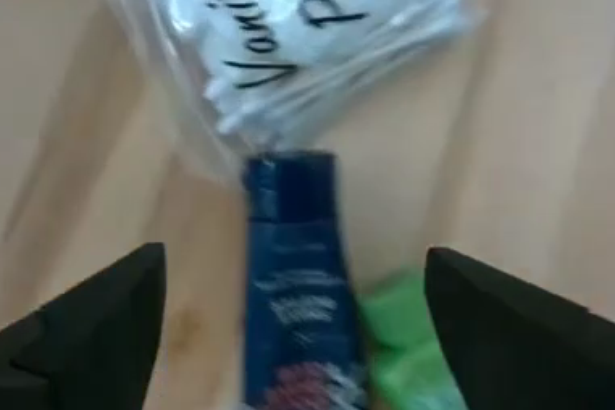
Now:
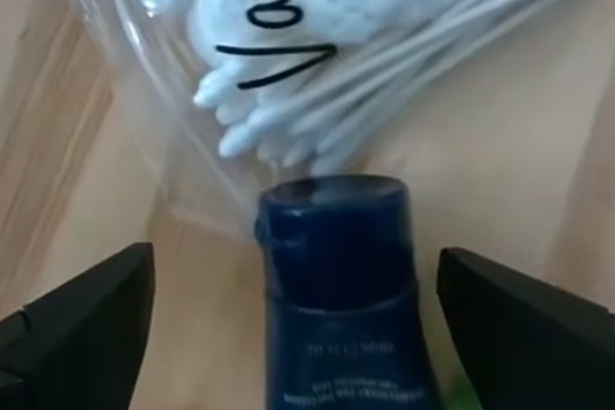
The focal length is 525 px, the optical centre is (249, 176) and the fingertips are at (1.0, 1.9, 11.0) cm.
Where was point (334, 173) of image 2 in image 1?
[290, 149]
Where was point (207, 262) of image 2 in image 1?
[204, 202]
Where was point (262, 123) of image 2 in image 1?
[248, 111]
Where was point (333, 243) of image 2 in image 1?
[293, 181]
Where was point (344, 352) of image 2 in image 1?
[295, 250]
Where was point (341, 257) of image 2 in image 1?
[296, 189]
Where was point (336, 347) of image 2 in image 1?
[290, 247]
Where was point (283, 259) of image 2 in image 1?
[261, 190]
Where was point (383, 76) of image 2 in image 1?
[323, 87]
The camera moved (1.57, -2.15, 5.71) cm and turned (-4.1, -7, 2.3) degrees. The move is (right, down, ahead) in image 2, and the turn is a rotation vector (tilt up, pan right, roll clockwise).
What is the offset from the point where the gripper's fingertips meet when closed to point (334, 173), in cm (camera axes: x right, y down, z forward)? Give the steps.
In image 1: (290, 149)
Lens distortion: small
With the camera's turn undone = (290, 149) rotated by (4.1, 7, -2.3) degrees = (354, 107)
Disparity in y = 107 − 173 = -66 px
Pixels from centre = 107 − 176 = -69 px
Depth = (focal length × move down − pixels from centre × move ahead) ÷ disparity = (525 × (-2.15) − (-69) × 5.71) ÷ (-66) = (-1128.75 − (-393.99)) ÷ (-66) = -734.76 ÷ (-66) = 11.1 cm
Right of the camera = (x − centre x) × depth ÷ focal length = (334 − 249) × 11.1 ÷ 525 = 1.8 cm
Down from the camera = (y − centre y) × depth ÷ focal length = (173 − 176) × 11.1 ÷ 525 = -0.1 cm
Offset = (right, down, depth) − fingertips = (1.8, -0.1, 11.1) − (1.0, 1.9, 11.0) = (0.8, -2.0, 0.1) cm
Would the fingertips close on that exact spot? maybe
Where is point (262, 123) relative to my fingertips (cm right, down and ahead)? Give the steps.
In image 1: (248, 111)
Lens distortion: small
With the camera's turn undone = (248, 111) rotated by (4.1, 7, -2.3) degrees = (309, 71)
Disparity in y = 71 − 123 = -52 px
Pixels from centre = 71 − 176 = -105 px
Depth = (focal length × move down − pixels from centre × move ahead) ÷ disparity = (525 × (-2.15) − (-105) × 5.71) ÷ (-52) = (-1128.75 − (-599.55)) ÷ (-52) = -529.2 ÷ (-52) = 10.2 cm
Right of the camera = (x − centre x) × depth ÷ focal length = (262 − 249) × 10.2 ÷ 525 = 0.3 cm
Down from the camera = (y − centre y) × depth ÷ focal length = (123 − 176) × 10.2 ÷ 525 = -1.0 cm
Offset = (right, down, depth) − fingertips = (0.3, -1.0, 10.2) − (1.0, 1.9, 11.0) = (-0.7, -2.9, -0.8) cm
Would the fingertips close on that exact spot? no
